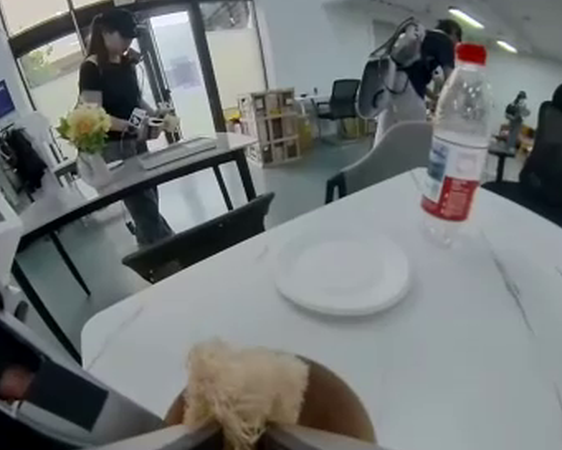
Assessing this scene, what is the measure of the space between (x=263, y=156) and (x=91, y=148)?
2511 millimetres

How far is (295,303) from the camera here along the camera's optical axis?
236 millimetres

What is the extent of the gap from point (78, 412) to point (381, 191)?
1.585ft

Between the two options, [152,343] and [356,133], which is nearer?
[152,343]

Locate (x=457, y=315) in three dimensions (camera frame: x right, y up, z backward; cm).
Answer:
(17.1, -7.5, -20.8)

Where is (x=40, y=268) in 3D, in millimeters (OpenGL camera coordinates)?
(-2533, -293, -1932)

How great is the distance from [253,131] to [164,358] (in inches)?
124.49

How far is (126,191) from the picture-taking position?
30.45 inches

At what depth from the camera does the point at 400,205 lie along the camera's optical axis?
0.40 metres

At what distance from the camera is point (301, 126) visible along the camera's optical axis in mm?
3535

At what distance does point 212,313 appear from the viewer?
233 mm

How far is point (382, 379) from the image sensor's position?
0.16 metres

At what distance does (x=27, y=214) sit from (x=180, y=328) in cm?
123.0

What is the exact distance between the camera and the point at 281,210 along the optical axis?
7.264ft

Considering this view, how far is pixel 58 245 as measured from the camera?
3.852 ft

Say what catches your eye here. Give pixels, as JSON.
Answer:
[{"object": "bowl", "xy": [336, 401]}]

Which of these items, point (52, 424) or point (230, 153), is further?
point (230, 153)

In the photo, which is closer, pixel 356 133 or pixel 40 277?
pixel 40 277
